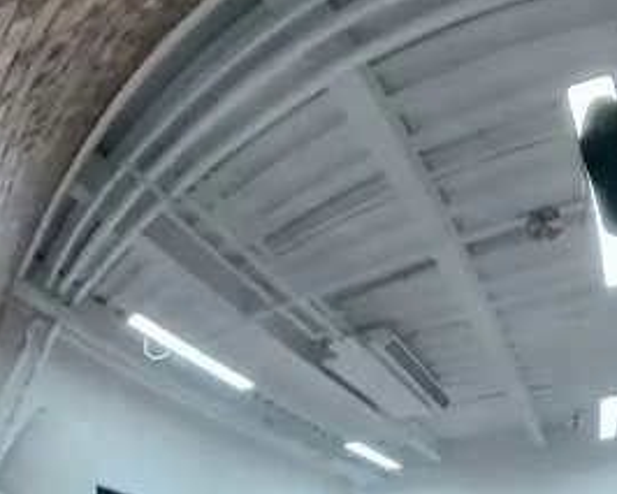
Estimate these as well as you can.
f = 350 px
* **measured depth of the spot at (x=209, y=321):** 3.29 m
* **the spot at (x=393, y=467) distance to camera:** 3.75 m
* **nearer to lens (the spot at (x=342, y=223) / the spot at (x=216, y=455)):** the spot at (x=342, y=223)
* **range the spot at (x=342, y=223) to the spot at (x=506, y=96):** 1.23 m
